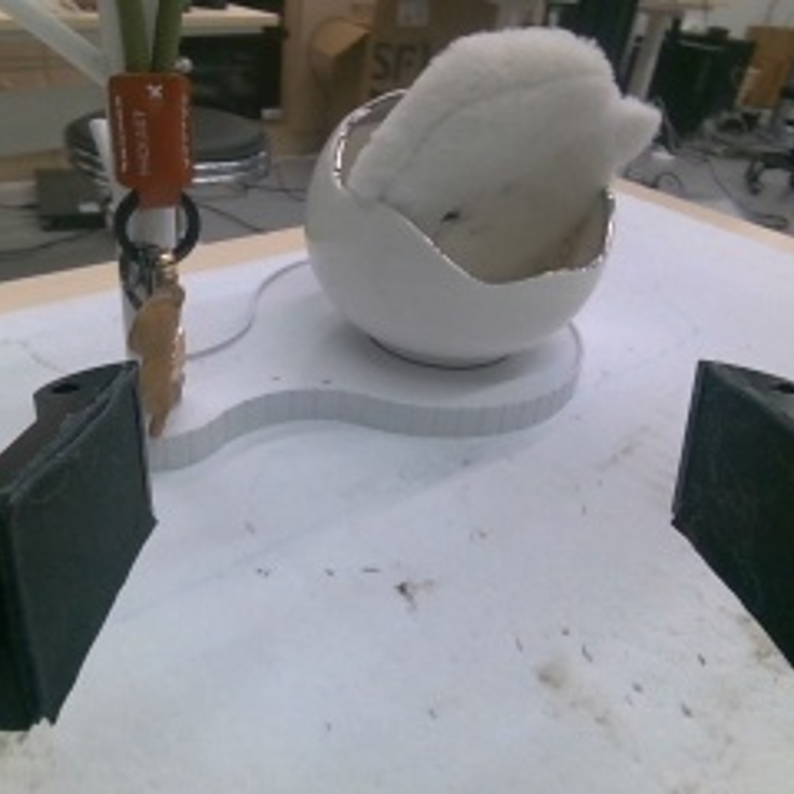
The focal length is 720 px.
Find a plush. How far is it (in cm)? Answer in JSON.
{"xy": [507, 137], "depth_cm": 25.8}
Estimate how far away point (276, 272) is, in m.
0.40
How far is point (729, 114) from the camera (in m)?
3.62
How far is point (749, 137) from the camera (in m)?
3.57
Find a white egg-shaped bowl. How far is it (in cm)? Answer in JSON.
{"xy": [454, 322], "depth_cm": 28.8}
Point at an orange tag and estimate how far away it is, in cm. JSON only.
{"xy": [147, 97], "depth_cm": 21.0}
